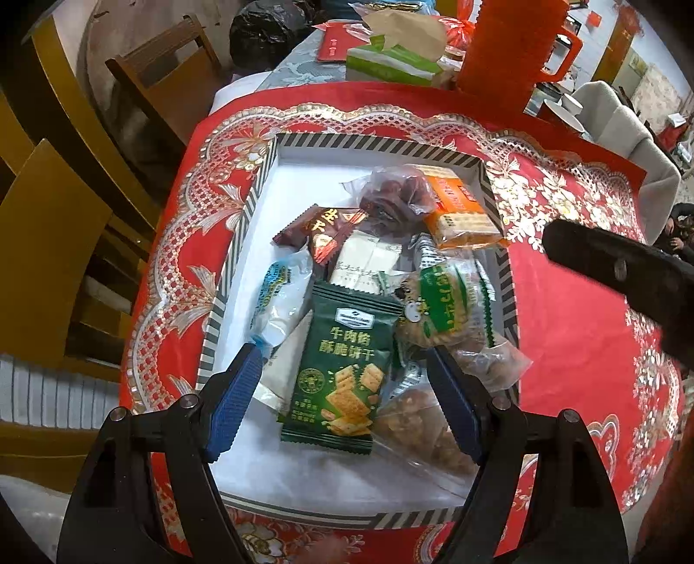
[request] Suppose the wrist-camera picture is spun 180 degrees. Of the green cracker pack at (348, 351) or the orange cracker pack at (459, 222), which ends up closer to the image's bottom?
[reply] The orange cracker pack
[request] To make the orange cracker pack at (459, 222)'s bounding box enclose the green cracker pack at (348, 351) as well, do you extend it on the right or left side?
[reply] Left
[request] Supposing the image were spun a quarter turn twice, would the orange cracker pack at (459, 222) lie to the left or right of the green cracker pack at (348, 351)?
[reply] Left
